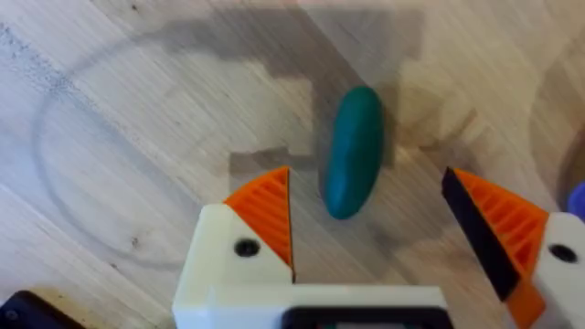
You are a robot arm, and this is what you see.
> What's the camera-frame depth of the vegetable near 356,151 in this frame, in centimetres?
20.5
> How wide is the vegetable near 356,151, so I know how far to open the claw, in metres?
0.033
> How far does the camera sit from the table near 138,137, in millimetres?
225
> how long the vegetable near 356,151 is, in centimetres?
8.7
